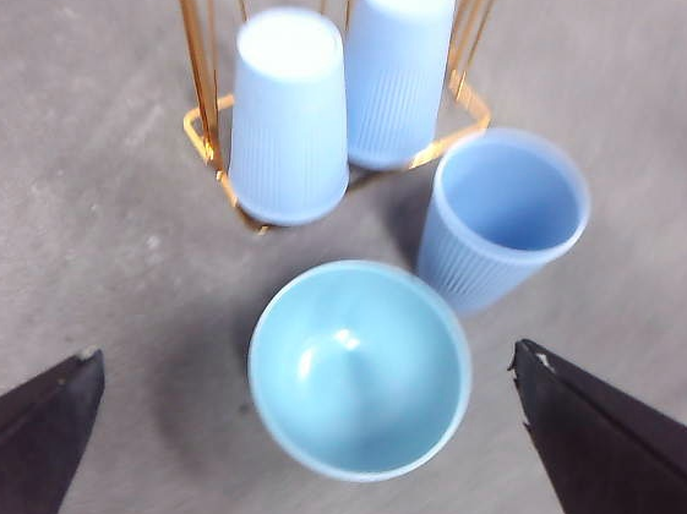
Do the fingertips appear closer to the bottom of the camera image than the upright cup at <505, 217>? Yes.
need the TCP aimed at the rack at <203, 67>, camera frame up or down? Up.
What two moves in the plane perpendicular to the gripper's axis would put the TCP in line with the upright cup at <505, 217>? Right: 12.5 centimetres, down: 5.0 centimetres.
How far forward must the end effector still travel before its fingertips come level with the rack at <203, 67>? 26.0 centimetres.
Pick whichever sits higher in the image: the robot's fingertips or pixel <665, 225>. Pixel <665, 225>.
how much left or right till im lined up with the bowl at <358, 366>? Right: 2.9 centimetres.
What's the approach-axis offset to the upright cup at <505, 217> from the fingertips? 23.6 centimetres.
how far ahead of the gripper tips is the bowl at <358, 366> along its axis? 19.5 centimetres.
